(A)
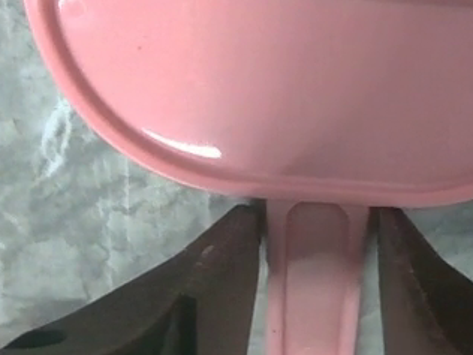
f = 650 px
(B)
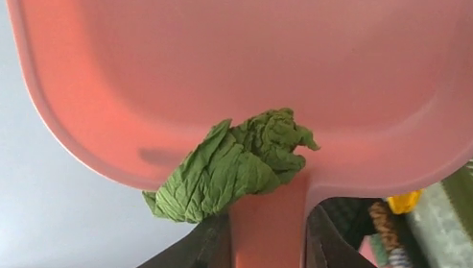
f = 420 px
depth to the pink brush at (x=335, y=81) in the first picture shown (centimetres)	12.5
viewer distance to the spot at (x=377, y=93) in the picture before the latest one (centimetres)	12.4
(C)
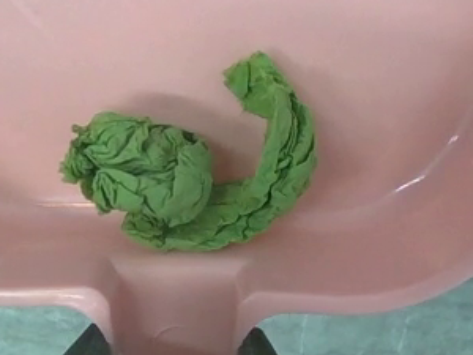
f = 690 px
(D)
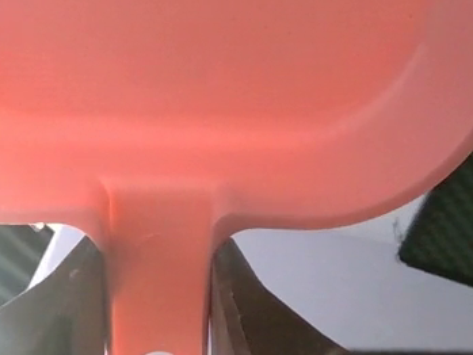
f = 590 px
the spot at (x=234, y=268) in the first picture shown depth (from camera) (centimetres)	12.6
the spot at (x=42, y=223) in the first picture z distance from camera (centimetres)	16.5
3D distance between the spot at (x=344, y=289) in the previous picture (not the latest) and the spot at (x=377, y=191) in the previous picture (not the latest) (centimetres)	2.7
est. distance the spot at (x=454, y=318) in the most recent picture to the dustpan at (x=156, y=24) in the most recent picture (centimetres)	109.1
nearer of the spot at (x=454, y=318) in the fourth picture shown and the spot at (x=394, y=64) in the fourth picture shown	spot at (x=394, y=64) in the fourth picture shown
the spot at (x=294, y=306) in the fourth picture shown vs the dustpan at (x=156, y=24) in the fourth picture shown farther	spot at (x=294, y=306) in the fourth picture shown
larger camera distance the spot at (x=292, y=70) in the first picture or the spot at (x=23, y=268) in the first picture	spot at (x=23, y=268) in the first picture
